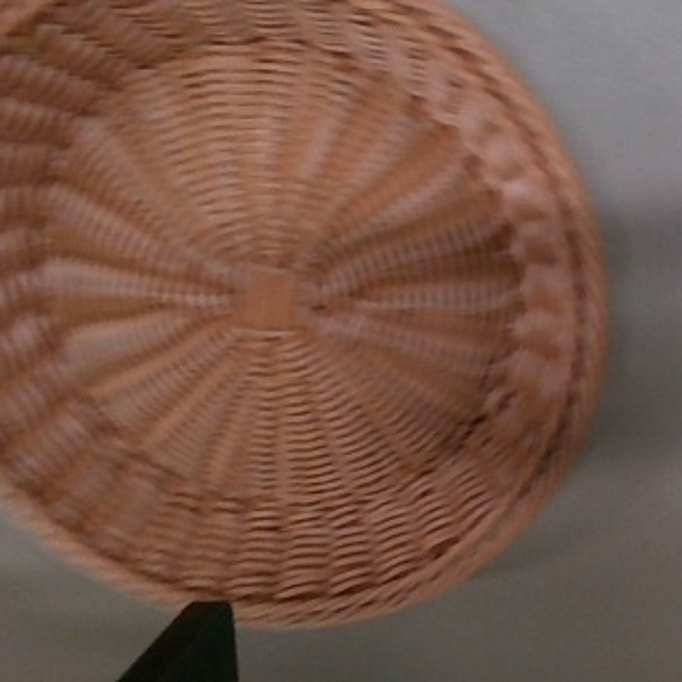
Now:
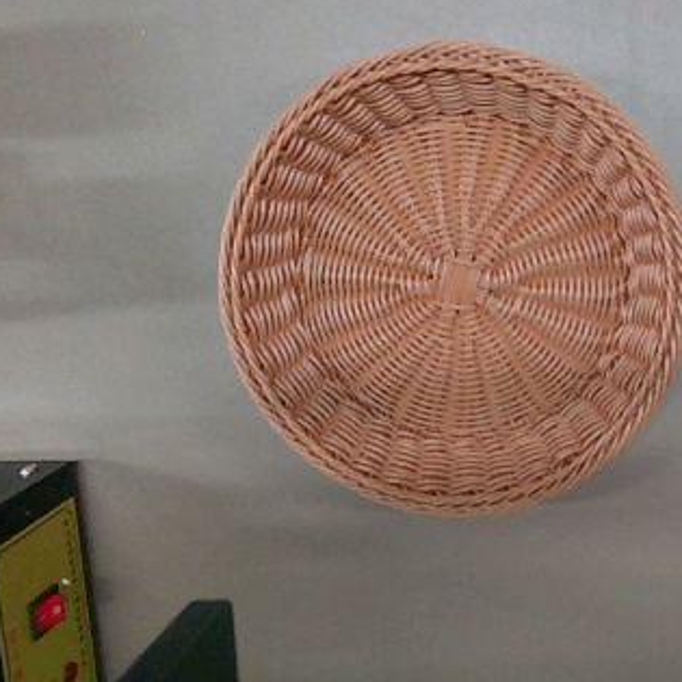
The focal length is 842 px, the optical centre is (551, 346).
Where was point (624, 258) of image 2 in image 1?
[512, 252]
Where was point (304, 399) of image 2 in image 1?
[64, 471]
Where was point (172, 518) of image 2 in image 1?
out of view
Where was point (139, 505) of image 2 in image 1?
out of view
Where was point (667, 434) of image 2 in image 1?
[595, 489]
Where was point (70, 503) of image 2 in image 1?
out of view
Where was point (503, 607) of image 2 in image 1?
out of view
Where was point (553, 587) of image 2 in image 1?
out of view
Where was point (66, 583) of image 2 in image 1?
out of view
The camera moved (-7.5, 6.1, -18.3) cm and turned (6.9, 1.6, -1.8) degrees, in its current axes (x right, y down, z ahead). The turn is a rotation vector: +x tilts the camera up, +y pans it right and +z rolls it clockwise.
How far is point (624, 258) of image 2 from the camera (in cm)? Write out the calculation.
Match in image 1: (512, 252)
Lens distortion: small
Without the rotation = (512, 252) rotated by (-6.9, -1.6, 1.8) degrees = (490, 352)
Parallax in x = 490 - 624 = -134 px
Pixels from centre = 490 - 551 = -61 px
Depth = (focal length * move right - pixels from centre * move ahead) / parallax = (842 * (-7.5) - (-61) * (-18.3)) / (-134) = (-6315 - 1116.3) / (-134) = -7431.3 / (-134) = 55.5 cm
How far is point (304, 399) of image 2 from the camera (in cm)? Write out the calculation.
Match in image 1: (64, 471)
Lens distortion: small
Without the rotation = (64, 471) rotated by (-6.9, -1.6, 1.8) degrees = (14, 564)
Parallax in x = 14 - 304 = -290 px
Pixels from centre = 14 - 551 = -537 px
Depth = (focal length * move right - pixels from centre * move ahead) / parallax = (842 * (-7.5) - (-537) * (-18.3)) / (-290) = (-6315 - 9827.1) / (-290) = -16142.1 / (-290) = 55.7 cm
